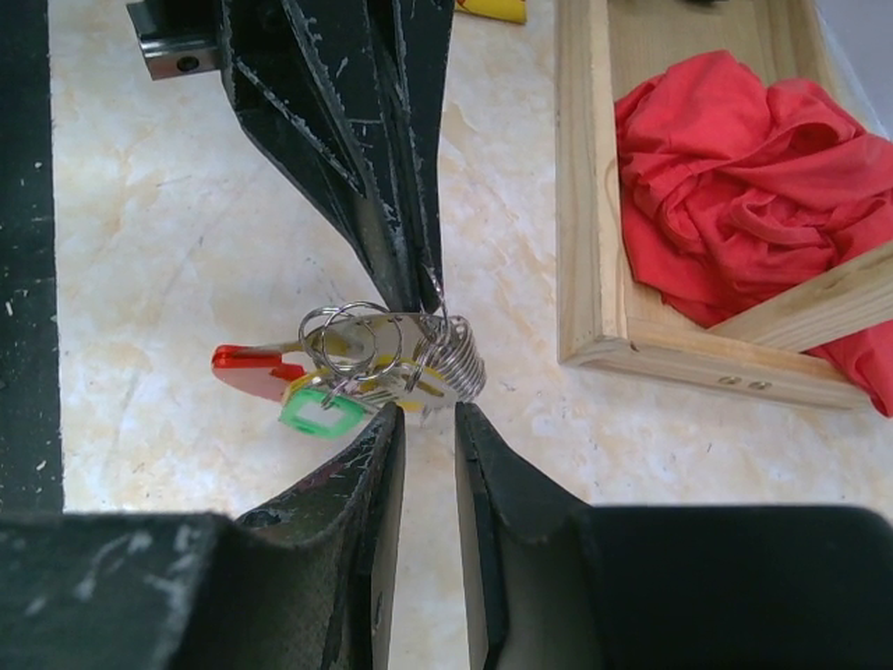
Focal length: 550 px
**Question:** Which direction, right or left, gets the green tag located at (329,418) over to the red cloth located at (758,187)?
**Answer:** right

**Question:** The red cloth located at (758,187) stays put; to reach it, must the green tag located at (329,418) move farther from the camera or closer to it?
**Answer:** farther

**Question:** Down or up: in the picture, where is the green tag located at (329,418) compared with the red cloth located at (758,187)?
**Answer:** down

